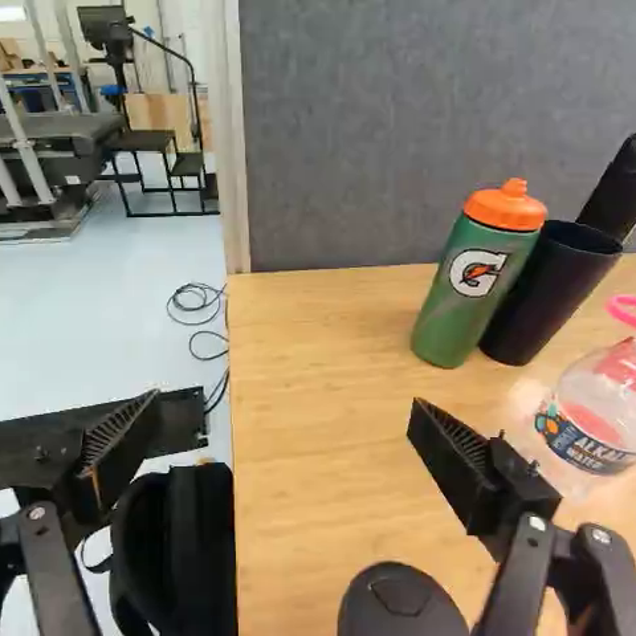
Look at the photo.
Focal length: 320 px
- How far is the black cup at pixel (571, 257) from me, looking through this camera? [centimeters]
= 32
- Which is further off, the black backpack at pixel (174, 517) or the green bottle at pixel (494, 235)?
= black backpack
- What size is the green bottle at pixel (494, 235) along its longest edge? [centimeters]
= 22
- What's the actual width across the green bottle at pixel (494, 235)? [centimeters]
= 8
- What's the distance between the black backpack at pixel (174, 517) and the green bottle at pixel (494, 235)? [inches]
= 24
